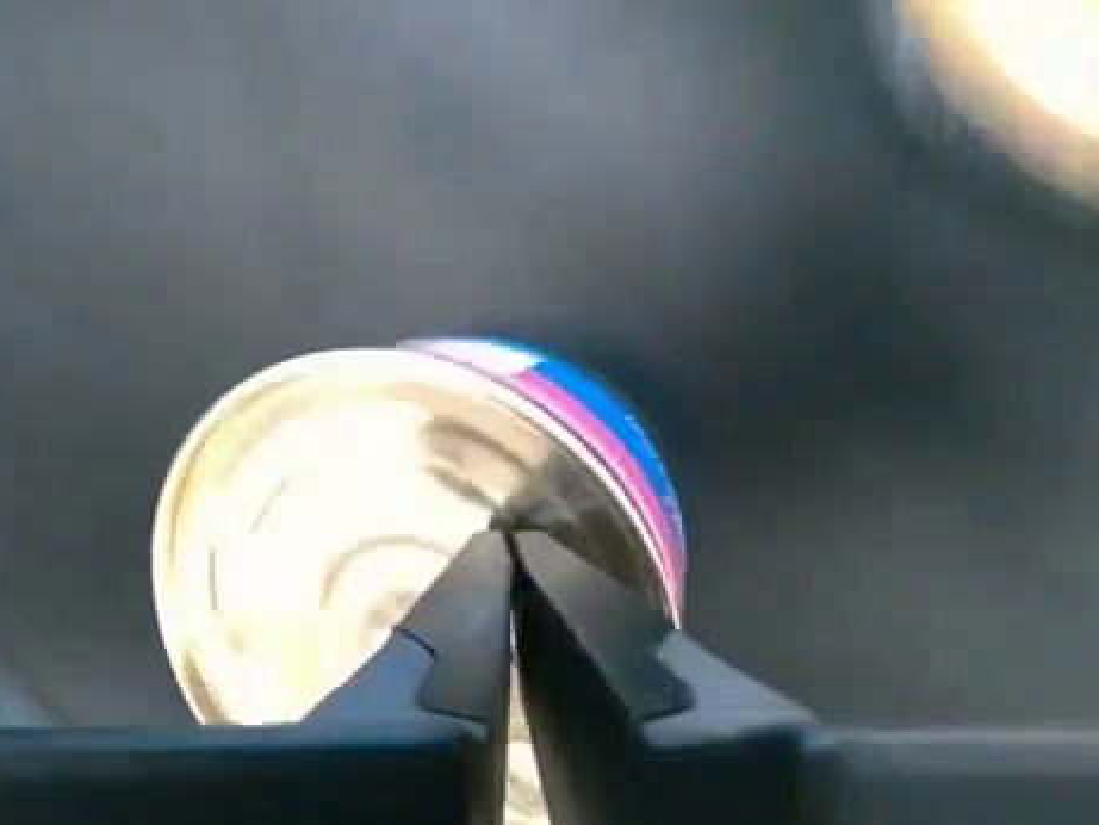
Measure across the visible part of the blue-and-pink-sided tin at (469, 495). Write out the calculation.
Actual size ≈ 8.3 cm
Edges: (156, 574), (653, 449)
Size in pixels = √((653 − 156)² + (574 − 449)²) = 512 px
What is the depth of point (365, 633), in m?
0.115
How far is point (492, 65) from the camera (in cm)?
12.9
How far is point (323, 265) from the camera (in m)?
0.149
